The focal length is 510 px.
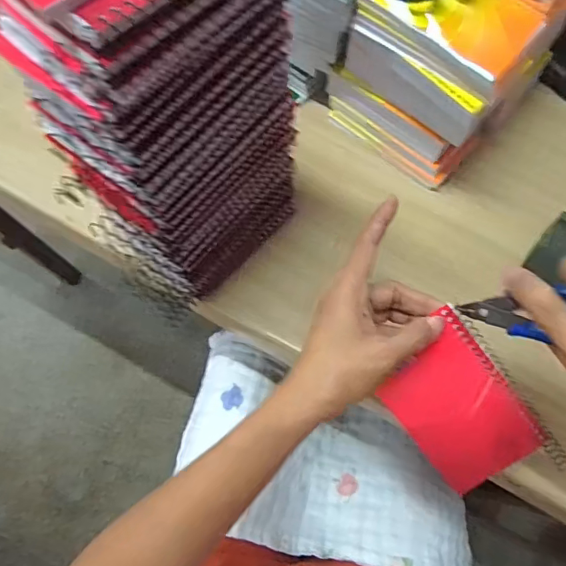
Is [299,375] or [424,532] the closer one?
[299,375]

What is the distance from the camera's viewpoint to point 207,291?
1.506ft

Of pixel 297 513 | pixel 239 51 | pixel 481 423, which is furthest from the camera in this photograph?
pixel 297 513

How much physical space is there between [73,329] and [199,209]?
1308 millimetres

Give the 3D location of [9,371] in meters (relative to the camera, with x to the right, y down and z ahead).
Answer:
(-0.759, 0.255, 1.458)

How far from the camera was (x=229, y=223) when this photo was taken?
16.19 inches

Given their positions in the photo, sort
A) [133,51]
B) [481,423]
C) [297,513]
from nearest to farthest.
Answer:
1. [133,51]
2. [481,423]
3. [297,513]

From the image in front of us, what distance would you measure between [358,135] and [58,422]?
122.6 cm

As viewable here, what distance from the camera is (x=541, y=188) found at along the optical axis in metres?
0.515

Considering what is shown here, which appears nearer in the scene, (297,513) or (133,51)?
(133,51)

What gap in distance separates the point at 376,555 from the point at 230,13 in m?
0.497

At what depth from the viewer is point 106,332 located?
151.1 centimetres

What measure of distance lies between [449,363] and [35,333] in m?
1.444

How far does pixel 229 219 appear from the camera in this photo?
0.407 m

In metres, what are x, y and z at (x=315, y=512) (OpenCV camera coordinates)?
(0.038, 0.264, 0.558)

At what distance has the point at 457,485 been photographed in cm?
37.2

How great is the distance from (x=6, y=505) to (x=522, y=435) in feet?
4.545

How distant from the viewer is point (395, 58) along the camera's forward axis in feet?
1.420

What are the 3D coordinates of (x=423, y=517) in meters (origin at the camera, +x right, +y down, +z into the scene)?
(0.153, 0.255, 0.520)

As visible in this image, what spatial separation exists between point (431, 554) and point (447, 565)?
0.022m

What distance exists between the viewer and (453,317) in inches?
13.32

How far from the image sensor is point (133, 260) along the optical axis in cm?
33.4
